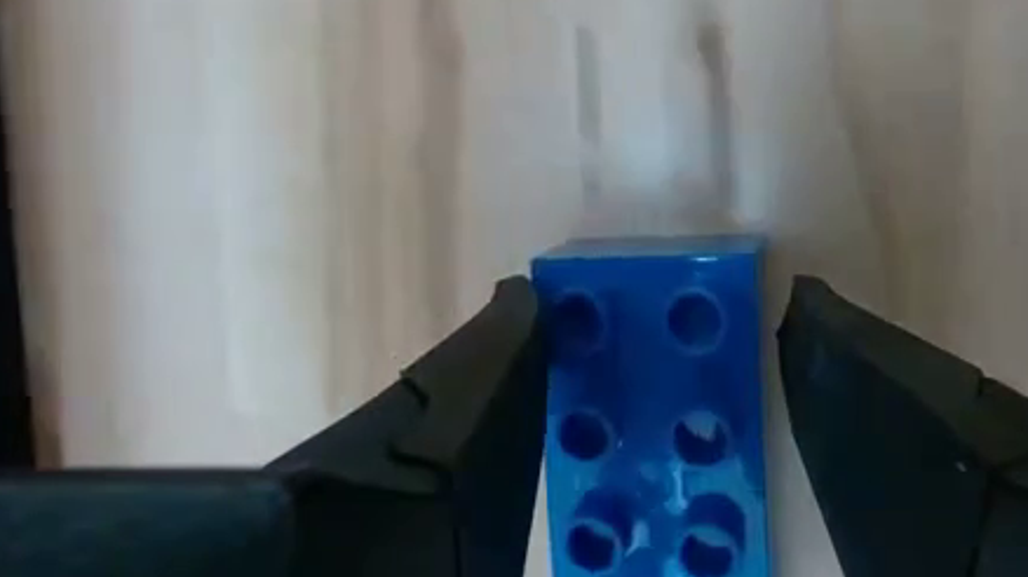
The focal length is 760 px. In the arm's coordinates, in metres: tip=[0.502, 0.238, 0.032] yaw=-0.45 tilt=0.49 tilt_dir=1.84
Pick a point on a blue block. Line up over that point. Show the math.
Blue block: pixel (651, 404)
Spot straight below the gripper: (661, 319)
Gap right in the picture: about 0.000 m
Gap up in the picture: about -0.010 m
Picture right, in the arm's axes = (cos(yaw), sin(yaw)) = (cos(-0.45), sin(-0.45)) = (0.900, -0.435)
Picture up, in the arm's axes = (-sin(yaw), cos(yaw)) = (0.435, 0.900)
Move = gap right * picture right + gap up * picture up = 0.000 * (0.900, -0.435) + (-0.010) * (0.435, 0.900) = (-0.004, -0.009) m
New position = tip + move = (0.502, 0.238) + (-0.004, -0.009) = (0.498, 0.229) m
Length of the move = sqrt((-0.004)^2 + (-0.009)^2) = 0.010 m
Lined up to begin with (within 0.02 m)? 0.010 < 0.02, so yes
